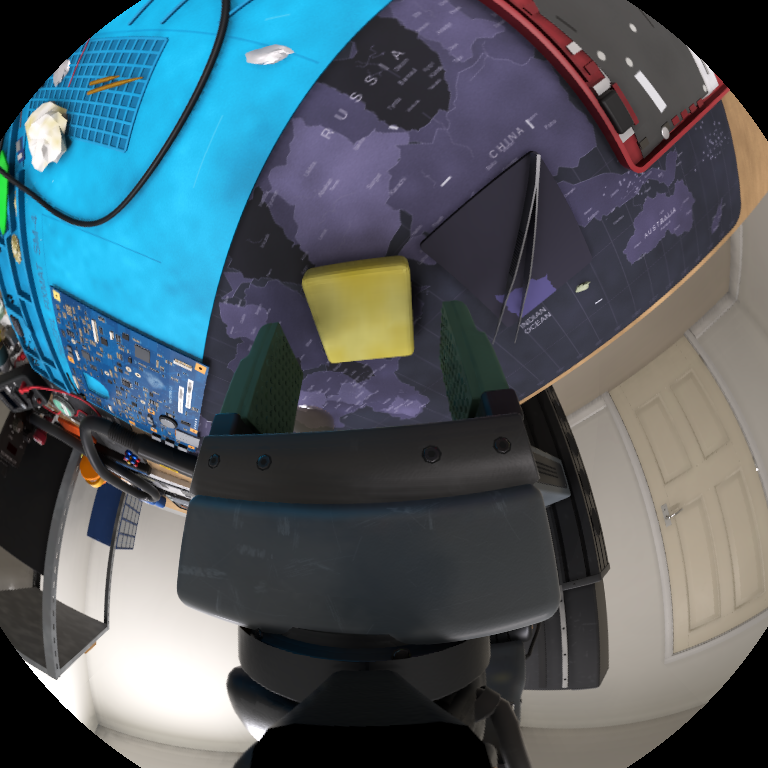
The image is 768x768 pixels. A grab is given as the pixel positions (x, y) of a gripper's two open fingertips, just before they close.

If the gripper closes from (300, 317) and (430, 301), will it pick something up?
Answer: Yes

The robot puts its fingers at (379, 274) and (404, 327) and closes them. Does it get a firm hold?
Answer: No

